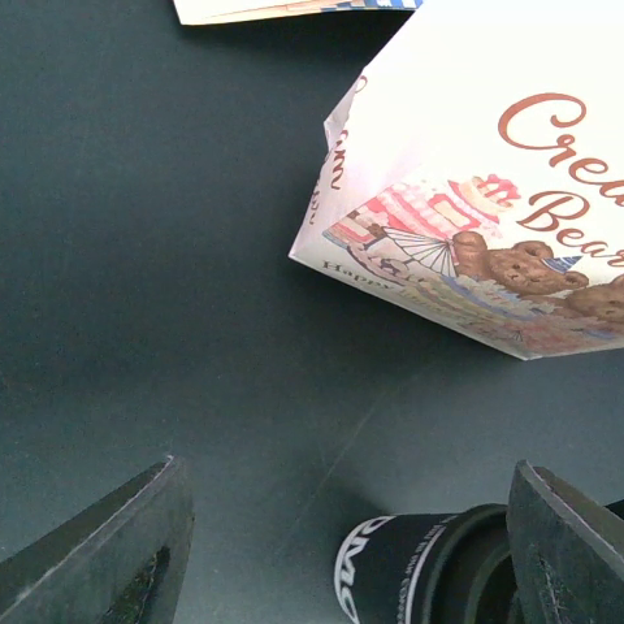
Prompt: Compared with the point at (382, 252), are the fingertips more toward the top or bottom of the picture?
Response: bottom

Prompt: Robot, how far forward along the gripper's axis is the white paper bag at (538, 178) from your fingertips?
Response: 116 millimeters

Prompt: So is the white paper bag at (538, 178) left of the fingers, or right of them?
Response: right

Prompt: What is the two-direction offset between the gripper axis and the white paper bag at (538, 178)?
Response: right 66 millimeters, up 37 millimeters

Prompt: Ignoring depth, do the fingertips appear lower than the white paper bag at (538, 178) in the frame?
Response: yes

